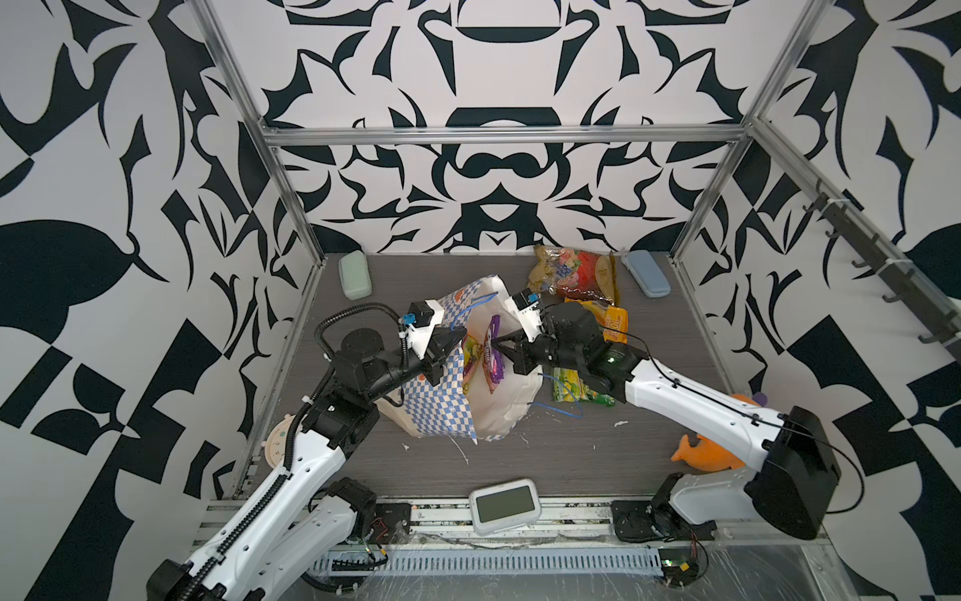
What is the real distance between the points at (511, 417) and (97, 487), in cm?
64.5
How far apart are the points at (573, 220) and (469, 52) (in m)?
0.554
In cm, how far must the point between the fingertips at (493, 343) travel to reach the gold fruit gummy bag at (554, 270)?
45.7
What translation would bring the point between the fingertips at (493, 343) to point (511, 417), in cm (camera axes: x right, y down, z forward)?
3.7, 14.7, -1.1
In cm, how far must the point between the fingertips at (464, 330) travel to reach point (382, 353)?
19.4
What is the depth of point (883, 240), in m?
0.629
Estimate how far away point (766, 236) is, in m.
0.899
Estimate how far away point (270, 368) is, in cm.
103.1
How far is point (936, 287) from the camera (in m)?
0.560
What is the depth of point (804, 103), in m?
0.798
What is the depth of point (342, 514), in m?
0.626
